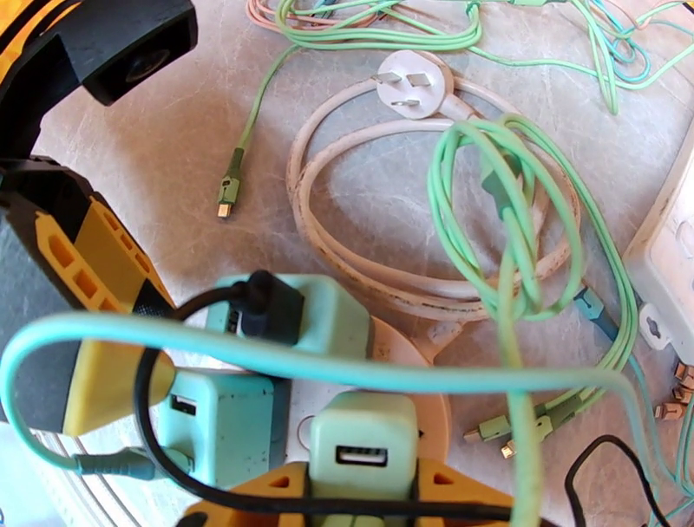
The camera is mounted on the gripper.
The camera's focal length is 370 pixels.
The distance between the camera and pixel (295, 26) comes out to 19.9 centimeters.
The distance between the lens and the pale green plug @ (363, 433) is 7.9 centimeters.
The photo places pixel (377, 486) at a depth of 7.6 centimeters.
